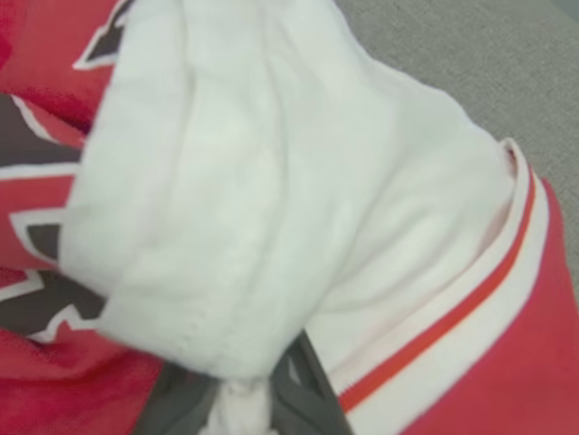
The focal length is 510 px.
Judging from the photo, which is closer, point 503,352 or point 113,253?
point 113,253

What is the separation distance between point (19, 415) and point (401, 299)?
3.32 inches

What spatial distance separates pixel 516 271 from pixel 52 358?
0.102 metres

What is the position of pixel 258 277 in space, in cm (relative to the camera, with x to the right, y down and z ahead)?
(-0.5, 0.9, 7.7)

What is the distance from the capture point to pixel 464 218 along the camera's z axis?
0.117 metres

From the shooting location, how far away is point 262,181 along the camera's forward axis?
3.12 inches

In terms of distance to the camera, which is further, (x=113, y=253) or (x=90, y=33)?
(x=90, y=33)

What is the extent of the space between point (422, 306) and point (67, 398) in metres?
0.078

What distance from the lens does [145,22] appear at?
0.304 ft

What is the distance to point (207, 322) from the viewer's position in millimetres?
74

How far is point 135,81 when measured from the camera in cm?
8.3

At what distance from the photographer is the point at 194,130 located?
77 mm

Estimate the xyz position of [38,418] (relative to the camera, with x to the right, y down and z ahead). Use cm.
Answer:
(-5.3, 4.2, 9.8)

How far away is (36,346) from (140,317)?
4.4 cm

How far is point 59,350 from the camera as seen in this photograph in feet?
0.328

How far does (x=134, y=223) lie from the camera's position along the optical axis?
0.072 metres

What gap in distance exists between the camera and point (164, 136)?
0.077m

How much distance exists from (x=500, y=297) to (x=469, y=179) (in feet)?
0.087

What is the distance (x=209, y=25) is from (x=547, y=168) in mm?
182

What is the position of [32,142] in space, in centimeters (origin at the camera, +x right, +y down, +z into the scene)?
(-4.7, -1.4, 8.9)
